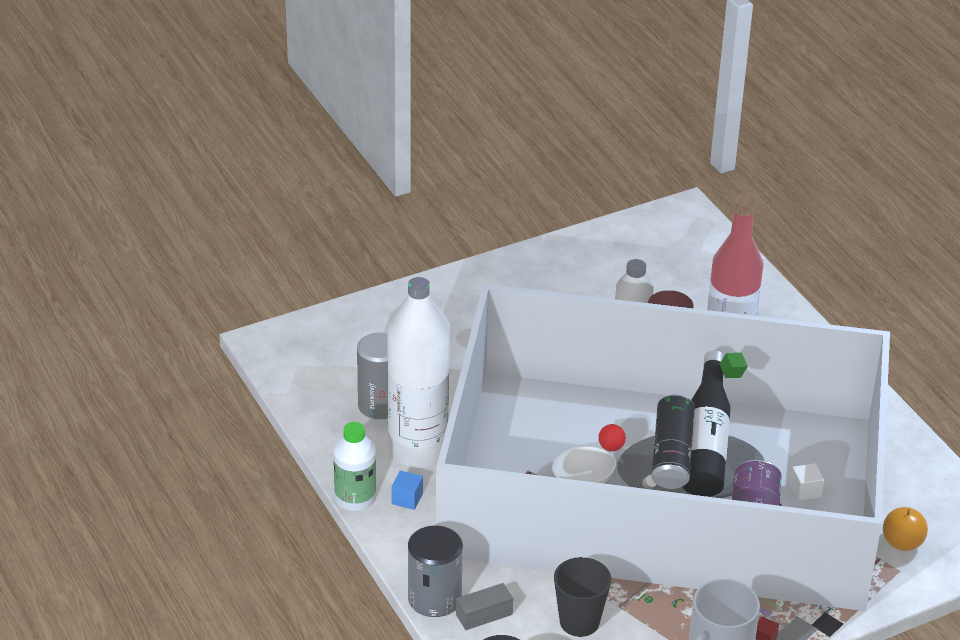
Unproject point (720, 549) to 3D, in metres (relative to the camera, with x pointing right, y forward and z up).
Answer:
(0.327, 3.191, -0.312)

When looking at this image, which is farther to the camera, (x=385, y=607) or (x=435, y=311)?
(x=385, y=607)

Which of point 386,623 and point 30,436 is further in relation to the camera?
point 30,436

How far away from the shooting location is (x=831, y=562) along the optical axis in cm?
317.3

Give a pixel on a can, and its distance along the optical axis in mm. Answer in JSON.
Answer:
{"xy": [434, 570], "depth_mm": 3134}

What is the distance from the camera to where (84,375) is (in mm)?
4597

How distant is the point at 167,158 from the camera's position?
202.72 inches

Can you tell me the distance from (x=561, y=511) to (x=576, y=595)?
0.117m

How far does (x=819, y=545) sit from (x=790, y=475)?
276 mm

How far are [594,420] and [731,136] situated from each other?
171.6 centimetres

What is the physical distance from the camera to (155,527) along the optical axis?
4.282m

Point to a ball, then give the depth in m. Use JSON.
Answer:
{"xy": [612, 437], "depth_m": 3.387}

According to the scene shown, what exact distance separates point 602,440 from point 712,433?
17.0 cm

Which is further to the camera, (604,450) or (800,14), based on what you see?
(800,14)

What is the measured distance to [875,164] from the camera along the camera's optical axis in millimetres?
5184

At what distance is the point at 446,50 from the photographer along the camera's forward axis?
18.034 feet

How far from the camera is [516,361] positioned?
139.97 inches

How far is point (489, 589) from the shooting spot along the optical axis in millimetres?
3195

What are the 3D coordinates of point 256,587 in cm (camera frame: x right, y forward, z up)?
(-39.7, 417.2, -47.6)
